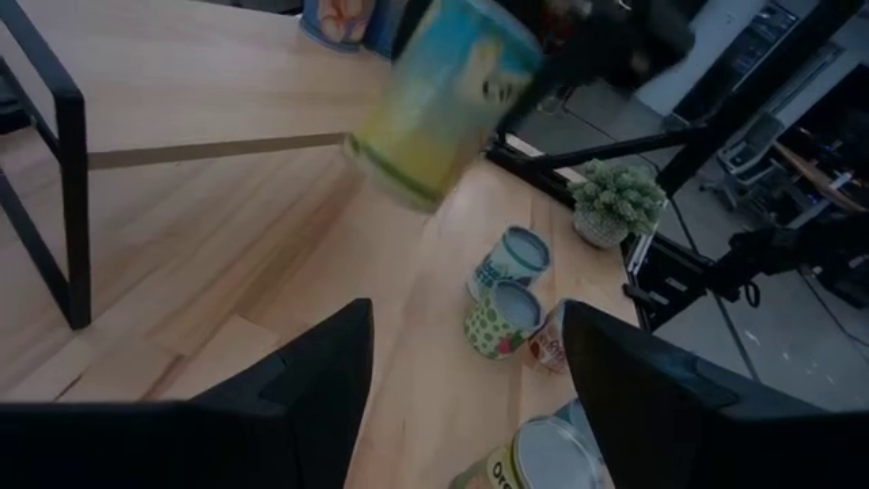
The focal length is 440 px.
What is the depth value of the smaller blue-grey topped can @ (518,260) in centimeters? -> Around 46.7 cm
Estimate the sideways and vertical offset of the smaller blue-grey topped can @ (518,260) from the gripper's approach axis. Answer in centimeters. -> Right by 7.4 cm, then down by 11.6 cm
